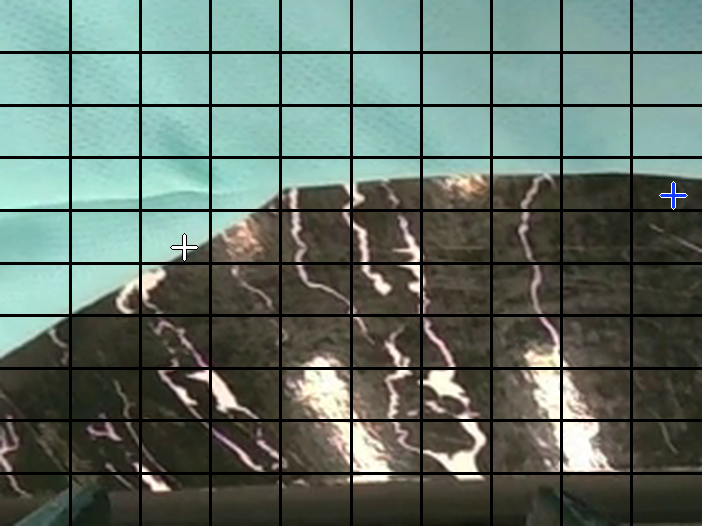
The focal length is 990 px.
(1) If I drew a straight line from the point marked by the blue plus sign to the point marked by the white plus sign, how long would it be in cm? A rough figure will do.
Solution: The distance of the point marked by the blue plus sign from the point marked by the white plus sign is about 10 centimeters.
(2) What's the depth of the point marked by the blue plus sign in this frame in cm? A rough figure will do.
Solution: The point marked by the blue plus sign lies at roughly 19 centimeters from the camera.
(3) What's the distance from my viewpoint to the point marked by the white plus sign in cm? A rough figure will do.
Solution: Seen from the camera, the point marked by the white plus sign lies at a depth of 22 centimeters.
